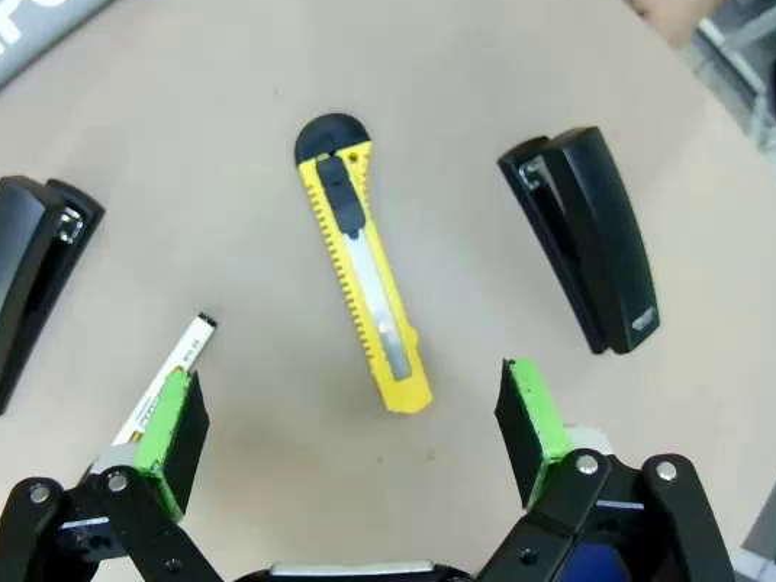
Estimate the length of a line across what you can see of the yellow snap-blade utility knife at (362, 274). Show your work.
Actual span ≈ 14.4 cm
Edges: (324, 115), (395, 411)
Span in the image = √((395 − 324)² + (411 − 115)²) = 304 px
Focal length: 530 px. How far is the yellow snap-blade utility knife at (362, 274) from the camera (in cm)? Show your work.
Distance from the camera = focal length × actual span ÷ span in the image = 530 × 14.4 ÷ 304 = 25.1 cm
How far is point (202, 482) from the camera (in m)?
0.231
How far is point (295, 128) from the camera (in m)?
0.253
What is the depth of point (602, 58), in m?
0.279
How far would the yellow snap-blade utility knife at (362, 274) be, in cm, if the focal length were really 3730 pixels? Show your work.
Distance from the camera = focal length × actual span ÷ span in the image = 3730 × 14.4 ÷ 304 = 176.7 cm
